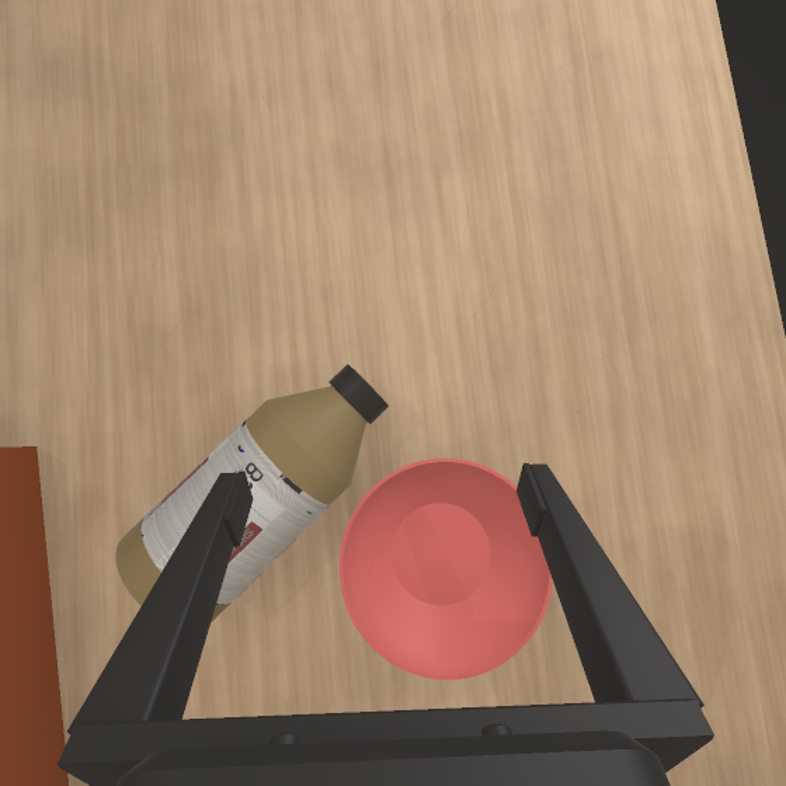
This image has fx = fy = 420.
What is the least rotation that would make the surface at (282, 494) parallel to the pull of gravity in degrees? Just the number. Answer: 67
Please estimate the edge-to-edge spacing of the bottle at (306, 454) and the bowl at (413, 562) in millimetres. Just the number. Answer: 9
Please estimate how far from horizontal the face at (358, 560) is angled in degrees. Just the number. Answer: 44
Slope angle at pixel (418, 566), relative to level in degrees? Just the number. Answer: 0
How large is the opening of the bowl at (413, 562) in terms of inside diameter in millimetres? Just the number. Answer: 101
